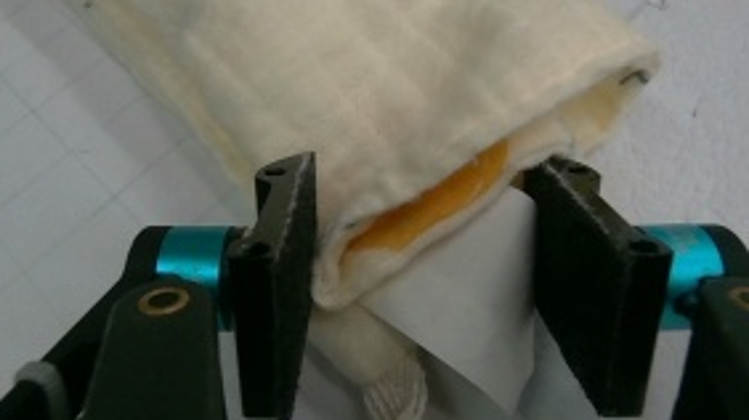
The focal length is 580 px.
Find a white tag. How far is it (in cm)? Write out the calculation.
Location: (476, 312)
Edges: (439, 356), (531, 232)
Apparent span = √((531 − 439)² + (356 − 232)²) = 154 px
Actual span ≈ 2.4 cm
Depth = focal length × actual span / apparent span = 580 × 2.4 / 154 = 9.0 cm
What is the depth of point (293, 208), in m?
0.08
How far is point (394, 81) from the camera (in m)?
0.10
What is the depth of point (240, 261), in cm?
6.8
